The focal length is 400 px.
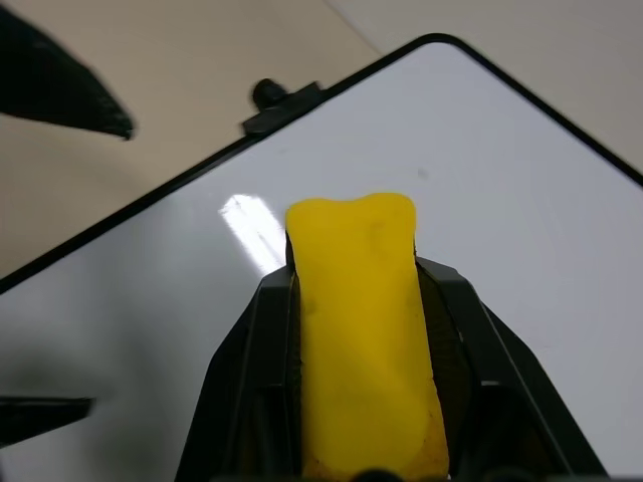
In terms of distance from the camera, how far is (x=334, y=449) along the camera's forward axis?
0.070 meters

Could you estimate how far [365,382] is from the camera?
7.5 cm

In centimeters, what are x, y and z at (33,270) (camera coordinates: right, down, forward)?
(-8.2, 0.9, 11.3)

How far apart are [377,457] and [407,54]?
0.136 metres

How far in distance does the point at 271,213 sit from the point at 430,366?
0.226ft

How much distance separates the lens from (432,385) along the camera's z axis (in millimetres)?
74

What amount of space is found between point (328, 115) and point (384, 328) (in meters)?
0.085

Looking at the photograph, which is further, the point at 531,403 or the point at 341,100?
the point at 341,100

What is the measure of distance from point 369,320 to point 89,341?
0.077 m

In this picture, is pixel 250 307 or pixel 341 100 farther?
pixel 341 100

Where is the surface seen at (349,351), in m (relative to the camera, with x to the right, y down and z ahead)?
(0.006, 0.022, 0.078)

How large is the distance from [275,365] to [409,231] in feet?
0.159

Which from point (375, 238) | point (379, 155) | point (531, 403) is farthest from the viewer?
point (379, 155)

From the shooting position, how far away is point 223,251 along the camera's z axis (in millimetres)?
119

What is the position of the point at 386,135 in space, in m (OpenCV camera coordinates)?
(0.024, -0.036, 0.135)

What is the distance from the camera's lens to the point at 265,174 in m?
0.129

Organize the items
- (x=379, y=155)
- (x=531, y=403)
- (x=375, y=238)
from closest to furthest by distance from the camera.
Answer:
(x=531, y=403) < (x=375, y=238) < (x=379, y=155)

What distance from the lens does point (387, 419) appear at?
0.234ft

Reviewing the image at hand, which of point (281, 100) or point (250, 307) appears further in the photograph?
point (281, 100)

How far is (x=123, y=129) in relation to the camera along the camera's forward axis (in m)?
0.111

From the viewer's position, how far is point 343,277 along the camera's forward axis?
0.088 m

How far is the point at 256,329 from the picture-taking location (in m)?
0.070
